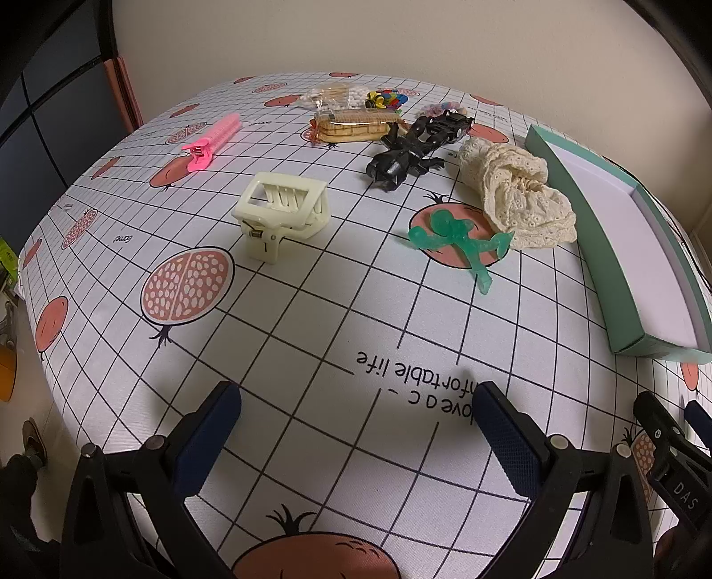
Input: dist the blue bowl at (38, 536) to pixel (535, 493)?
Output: I can't find the blue bowl in this picture.
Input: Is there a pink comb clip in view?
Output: Yes
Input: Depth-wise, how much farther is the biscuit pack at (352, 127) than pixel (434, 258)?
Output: ~6.4 cm
